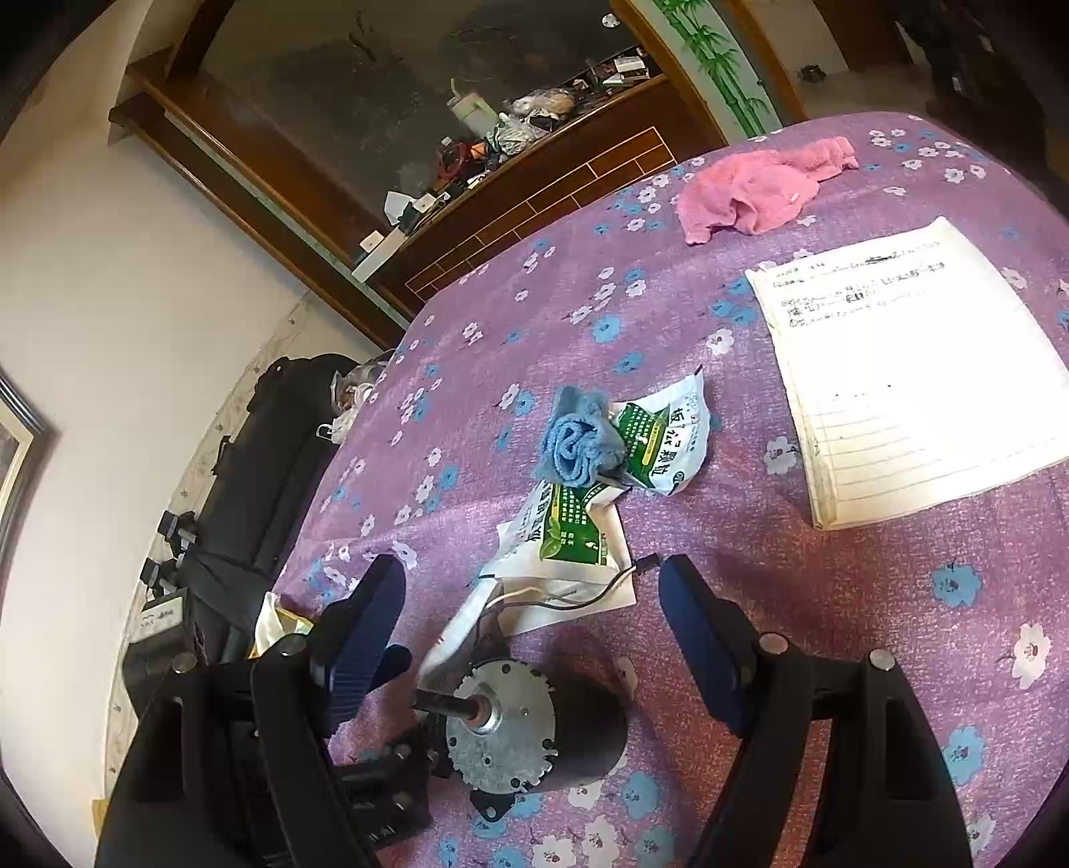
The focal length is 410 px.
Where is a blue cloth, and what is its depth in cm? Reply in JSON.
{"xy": [580, 447], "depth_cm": 17.5}
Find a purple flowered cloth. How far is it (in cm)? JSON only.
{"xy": [602, 300], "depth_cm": 32.6}
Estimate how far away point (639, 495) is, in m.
0.20
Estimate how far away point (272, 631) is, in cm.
33.4
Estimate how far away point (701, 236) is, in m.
0.29
